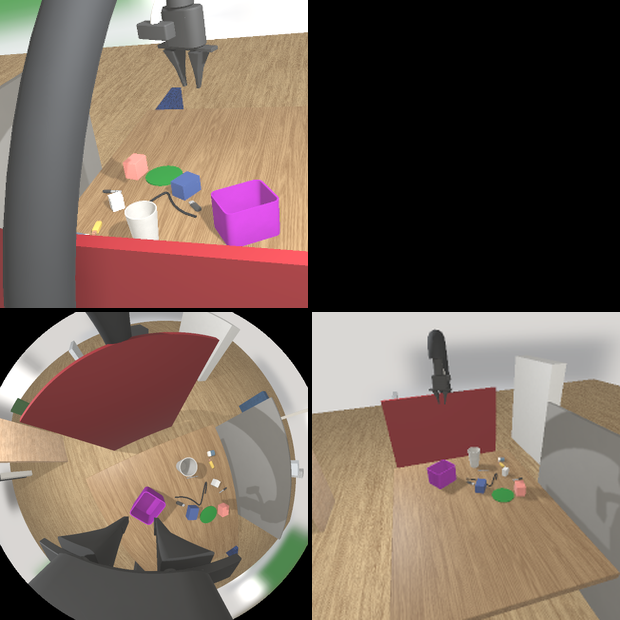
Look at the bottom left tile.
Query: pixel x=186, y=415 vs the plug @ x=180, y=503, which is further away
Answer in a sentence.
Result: Pixel x=186, y=415 is further away.
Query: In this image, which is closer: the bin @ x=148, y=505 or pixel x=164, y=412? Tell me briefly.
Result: The bin @ x=148, y=505, by the look of it.
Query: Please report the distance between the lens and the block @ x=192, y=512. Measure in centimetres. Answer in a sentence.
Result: I'd estimate 43.4 cm.
